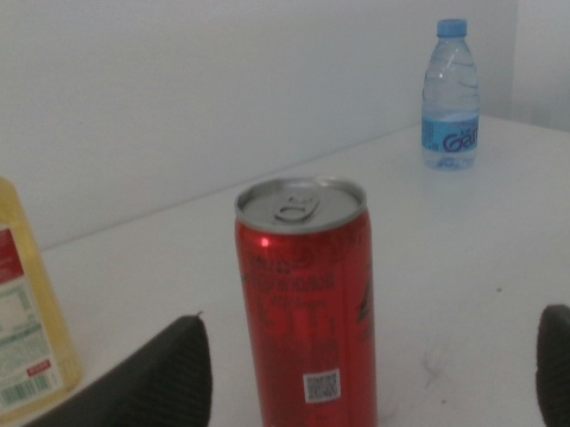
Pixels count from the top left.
(1) How much should the hand move up or down, in its own frame, to line up with the yellow juice bottle @ 27,371?
Solution: down: 12.9 cm
(2) In this wrist-cam shot, is the yellow juice bottle @ 27,371 right of the fingers? Yes or no?
Solution: no
(3) Distance of the red can @ 302,223 from the gripper fingertips?
Solution: 8.6 cm
(4) How far forward of the tool tip is the yellow juice bottle @ 27,371, along the tool axis?
Solution: 15.9 cm
